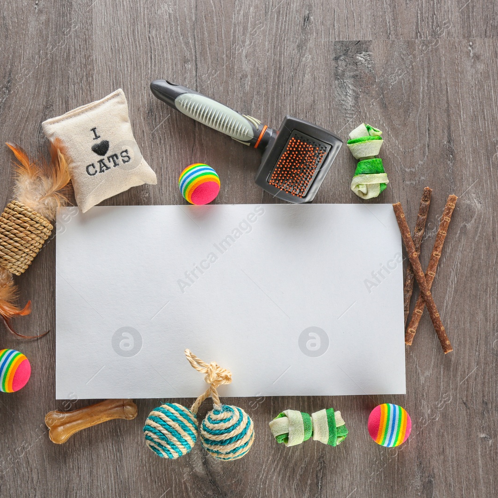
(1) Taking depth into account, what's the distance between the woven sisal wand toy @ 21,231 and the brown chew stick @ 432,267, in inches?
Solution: 14.9 inches
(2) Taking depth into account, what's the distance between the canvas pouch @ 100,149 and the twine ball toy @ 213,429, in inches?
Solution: 10.4 inches
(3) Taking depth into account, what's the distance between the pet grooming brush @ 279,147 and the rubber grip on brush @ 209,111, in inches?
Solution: 2.8 inches
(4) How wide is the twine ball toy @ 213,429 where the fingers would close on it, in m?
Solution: 0.095 metres
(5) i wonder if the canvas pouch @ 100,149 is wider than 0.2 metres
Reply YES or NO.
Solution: NO
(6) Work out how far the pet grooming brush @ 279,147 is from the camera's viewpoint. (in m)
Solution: 0.482 metres
